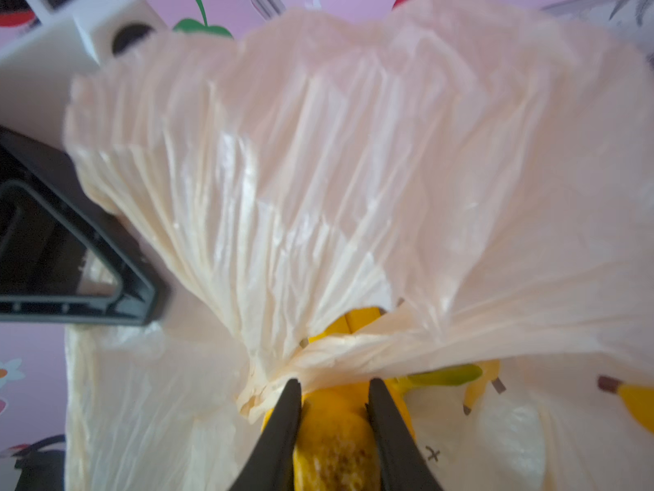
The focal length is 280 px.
* **the point at column 273, row 345 depth (from camera):** 9.2 centimeters
* **the point at column 69, row 52 depth:** 10.6 centimeters
* **farther one between the point at column 21, row 53 and the point at column 183, row 154:** The point at column 21, row 53
